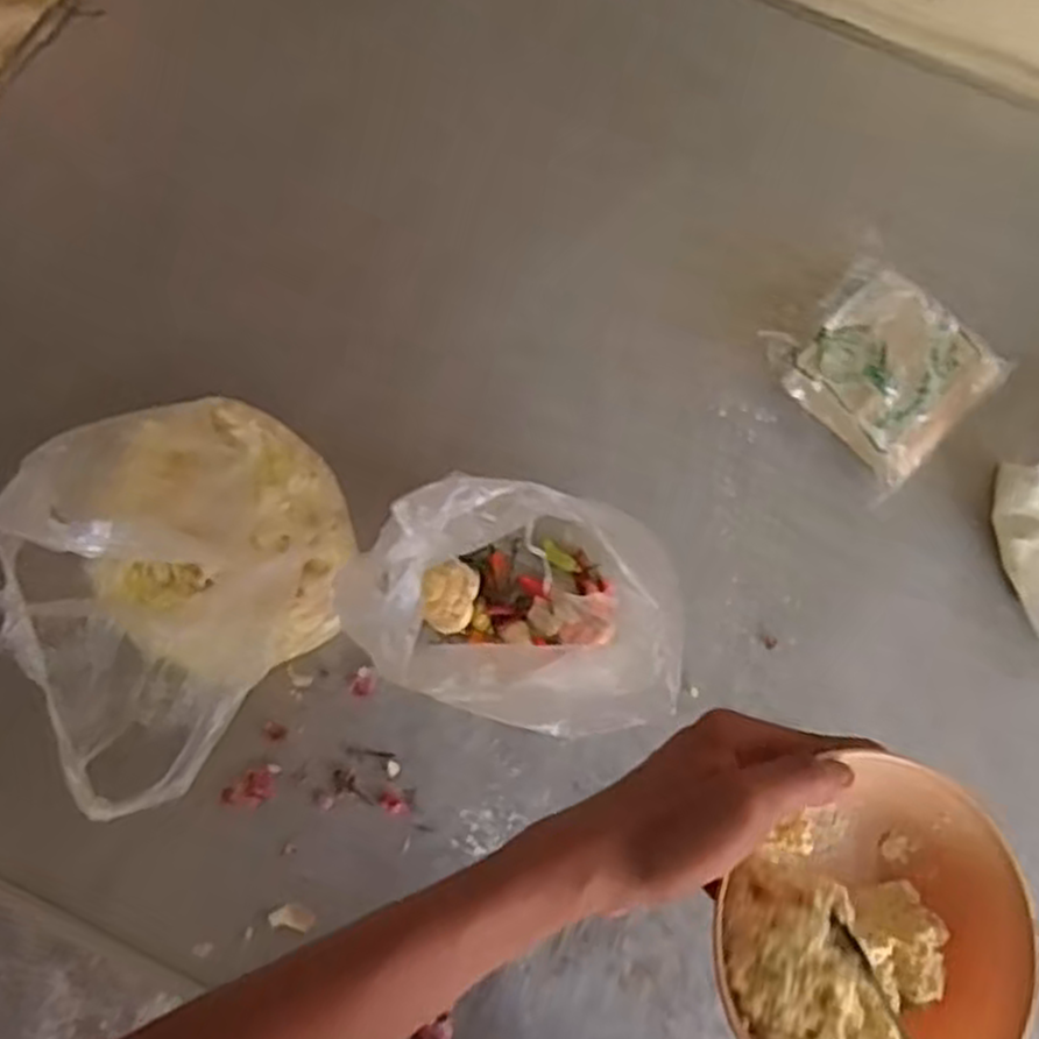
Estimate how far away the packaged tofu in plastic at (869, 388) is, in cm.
60.7
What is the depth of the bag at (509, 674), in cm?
47.4
